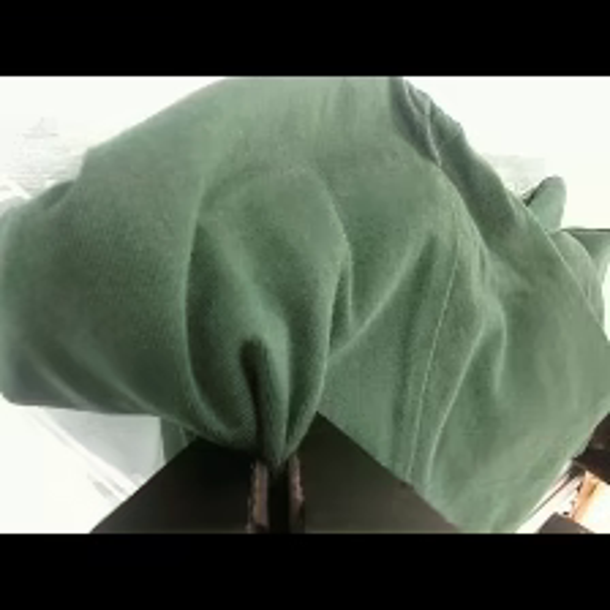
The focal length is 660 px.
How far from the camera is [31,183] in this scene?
6.43 inches

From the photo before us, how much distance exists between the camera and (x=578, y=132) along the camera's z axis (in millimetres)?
404

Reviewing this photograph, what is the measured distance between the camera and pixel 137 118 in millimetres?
179

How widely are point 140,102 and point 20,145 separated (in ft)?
0.12

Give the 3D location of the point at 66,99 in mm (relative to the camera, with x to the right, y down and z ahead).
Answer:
(-54, -54, 163)

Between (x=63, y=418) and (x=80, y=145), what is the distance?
0.08m

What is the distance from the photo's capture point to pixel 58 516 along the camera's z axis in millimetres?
203

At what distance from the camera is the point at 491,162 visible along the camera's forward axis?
334 mm

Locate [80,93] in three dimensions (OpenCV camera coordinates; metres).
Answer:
(-0.052, -0.056, 0.165)

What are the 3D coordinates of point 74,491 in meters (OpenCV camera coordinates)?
(-0.066, 0.055, 0.205)

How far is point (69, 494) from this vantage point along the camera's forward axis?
0.668 ft

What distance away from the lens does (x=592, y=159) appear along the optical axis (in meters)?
0.43

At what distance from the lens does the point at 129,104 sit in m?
0.18

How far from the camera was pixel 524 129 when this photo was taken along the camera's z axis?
350 millimetres

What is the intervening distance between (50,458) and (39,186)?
0.265 feet
